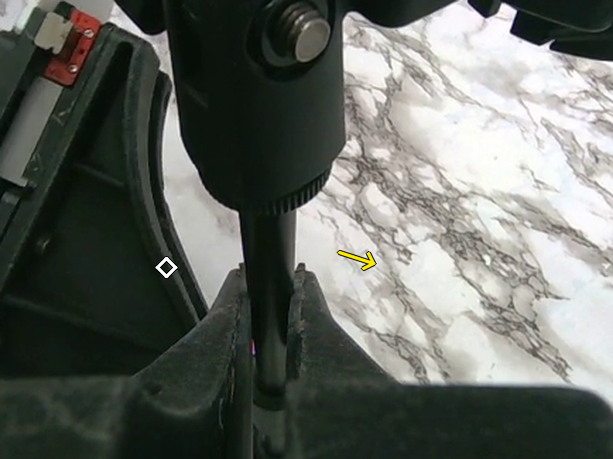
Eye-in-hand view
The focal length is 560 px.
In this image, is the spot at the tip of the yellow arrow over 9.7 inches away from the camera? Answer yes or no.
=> Yes.
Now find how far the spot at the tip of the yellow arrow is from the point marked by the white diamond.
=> 9.5 inches.
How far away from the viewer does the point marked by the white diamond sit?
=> 6.0 inches.
